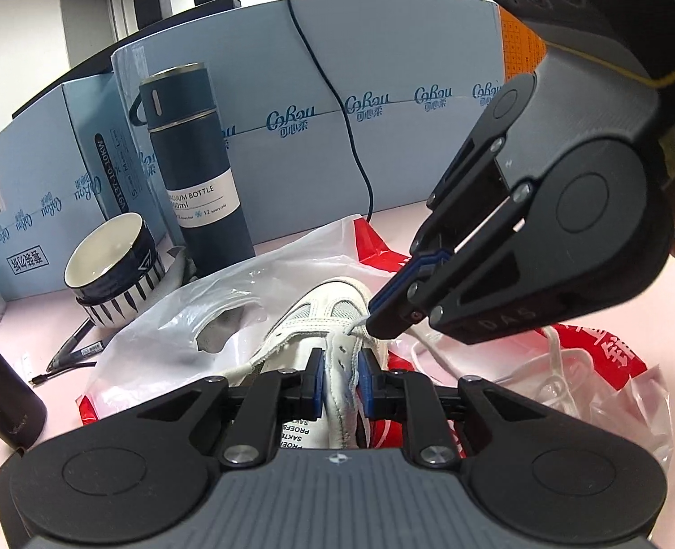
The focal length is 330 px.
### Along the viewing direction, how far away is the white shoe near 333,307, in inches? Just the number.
8.1

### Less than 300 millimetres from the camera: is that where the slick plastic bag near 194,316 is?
Yes.

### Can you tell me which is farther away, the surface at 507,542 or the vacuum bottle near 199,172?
vacuum bottle near 199,172

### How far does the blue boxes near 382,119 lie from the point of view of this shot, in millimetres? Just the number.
363

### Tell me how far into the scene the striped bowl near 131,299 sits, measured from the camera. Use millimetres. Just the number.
291

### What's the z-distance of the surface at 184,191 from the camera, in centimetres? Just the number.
27.2

